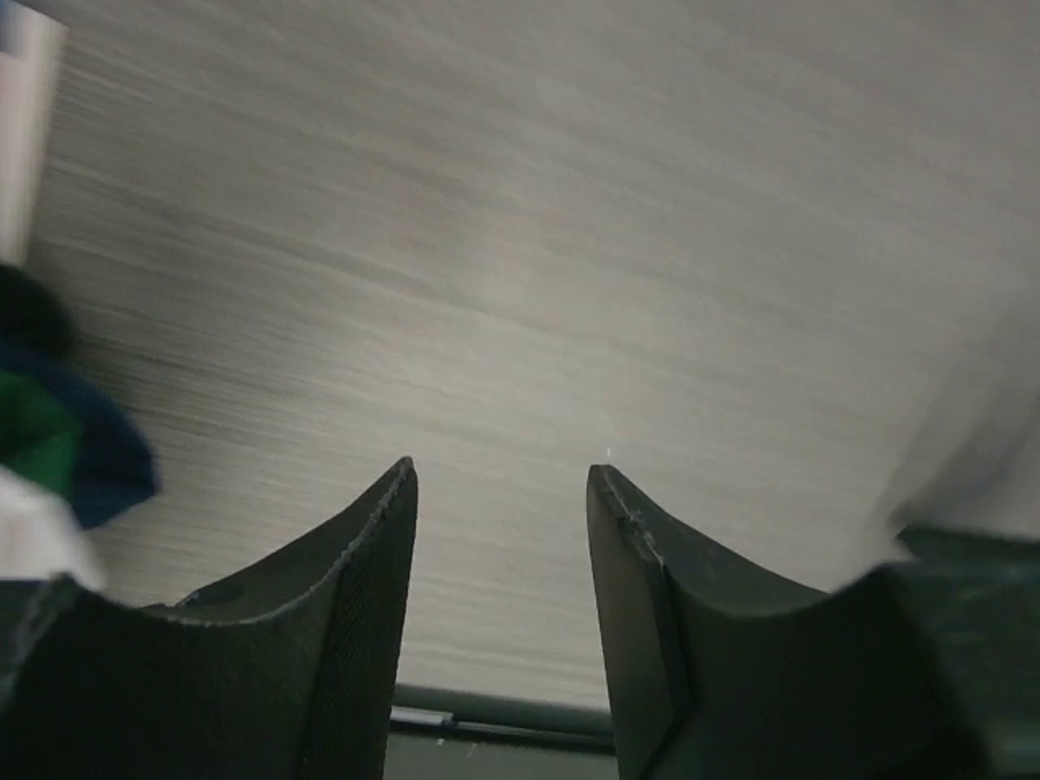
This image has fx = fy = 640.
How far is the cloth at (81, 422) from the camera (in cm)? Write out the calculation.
Physical size ≈ 6.2 cm
Edge pixels: (49, 359), (126, 508)
Apparent size = √((126 − 49)² + (508 − 359)²) = 168 px
Depth = focal length × physical size ÷ apparent size = 640 × 6.2 ÷ 168 = 23.6 cm
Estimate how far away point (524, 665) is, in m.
0.389
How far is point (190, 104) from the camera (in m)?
0.254
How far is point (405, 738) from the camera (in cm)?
39.0
